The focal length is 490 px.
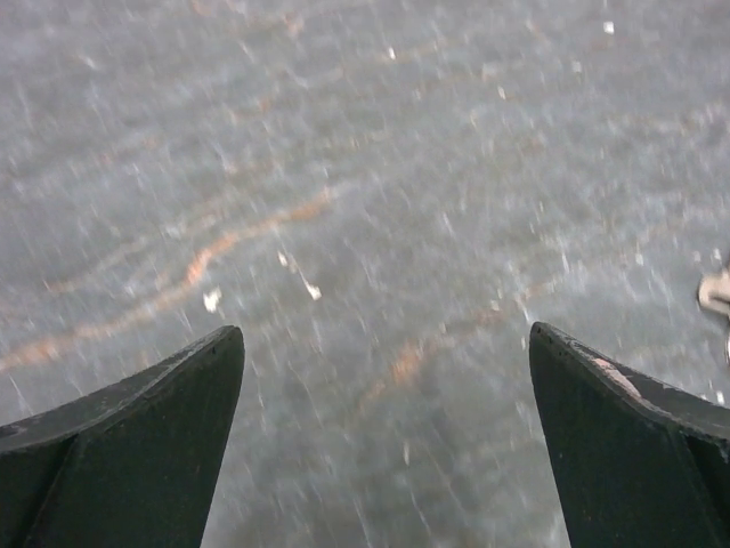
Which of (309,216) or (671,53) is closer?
(309,216)

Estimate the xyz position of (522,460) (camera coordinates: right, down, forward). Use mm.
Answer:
(63, 74, 191)

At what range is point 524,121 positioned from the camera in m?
0.29

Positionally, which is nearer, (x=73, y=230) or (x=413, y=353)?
(x=413, y=353)

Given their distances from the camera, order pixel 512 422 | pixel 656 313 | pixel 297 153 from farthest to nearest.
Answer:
1. pixel 297 153
2. pixel 656 313
3. pixel 512 422

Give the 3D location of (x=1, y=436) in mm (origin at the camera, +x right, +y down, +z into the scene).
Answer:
(-56, 25, 79)

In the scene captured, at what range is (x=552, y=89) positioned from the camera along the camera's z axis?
0.30 meters

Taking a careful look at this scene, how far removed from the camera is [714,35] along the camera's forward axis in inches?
12.97

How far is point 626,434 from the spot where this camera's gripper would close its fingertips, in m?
0.07

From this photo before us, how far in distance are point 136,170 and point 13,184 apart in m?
0.07

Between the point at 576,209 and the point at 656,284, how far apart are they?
0.180 feet

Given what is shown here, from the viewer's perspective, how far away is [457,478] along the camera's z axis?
0.19m

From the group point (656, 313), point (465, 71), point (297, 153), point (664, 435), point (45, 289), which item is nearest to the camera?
point (664, 435)

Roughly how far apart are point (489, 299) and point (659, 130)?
0.16 metres

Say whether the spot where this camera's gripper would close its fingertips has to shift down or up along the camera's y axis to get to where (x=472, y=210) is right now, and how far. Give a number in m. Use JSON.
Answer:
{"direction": "up", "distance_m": 0.052}

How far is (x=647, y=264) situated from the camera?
235mm

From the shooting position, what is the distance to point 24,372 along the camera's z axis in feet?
0.72

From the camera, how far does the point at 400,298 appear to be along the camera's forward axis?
23.1cm

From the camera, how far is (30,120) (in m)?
0.30

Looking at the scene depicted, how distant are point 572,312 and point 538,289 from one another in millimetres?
18

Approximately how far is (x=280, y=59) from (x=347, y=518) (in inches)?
10.97

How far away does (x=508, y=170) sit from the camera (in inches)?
10.65

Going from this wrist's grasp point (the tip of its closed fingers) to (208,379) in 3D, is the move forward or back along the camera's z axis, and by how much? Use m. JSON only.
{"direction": "back", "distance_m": 0.026}

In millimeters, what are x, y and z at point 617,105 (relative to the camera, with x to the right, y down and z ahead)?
(157, -104, 295)

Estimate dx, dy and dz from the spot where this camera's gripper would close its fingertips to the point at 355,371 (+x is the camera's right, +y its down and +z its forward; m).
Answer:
(-0.010, 0.023, 0.064)

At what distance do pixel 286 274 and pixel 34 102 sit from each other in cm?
21.0

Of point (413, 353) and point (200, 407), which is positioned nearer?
point (200, 407)
